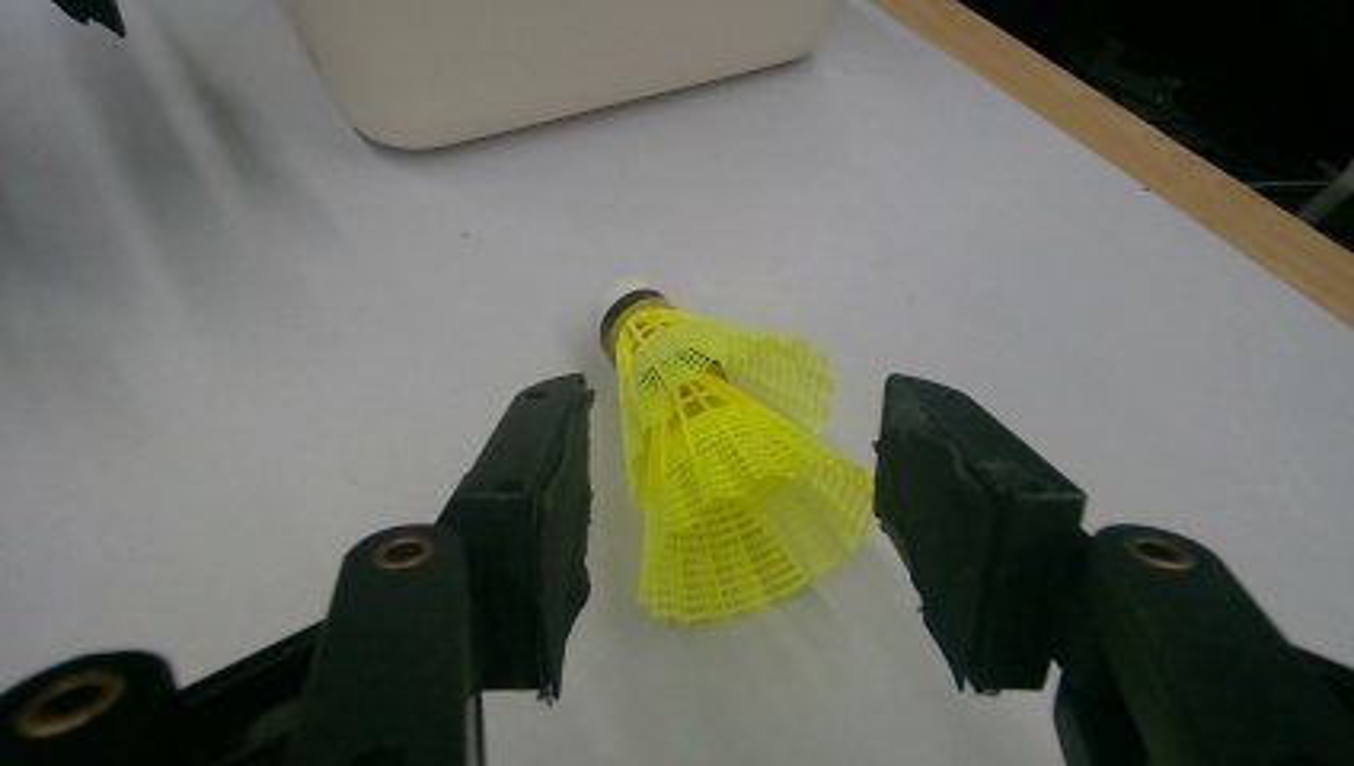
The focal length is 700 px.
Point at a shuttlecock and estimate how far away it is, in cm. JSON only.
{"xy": [729, 397], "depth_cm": 17.5}
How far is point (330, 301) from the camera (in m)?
0.233
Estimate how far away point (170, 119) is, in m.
0.271
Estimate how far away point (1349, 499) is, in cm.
24.3
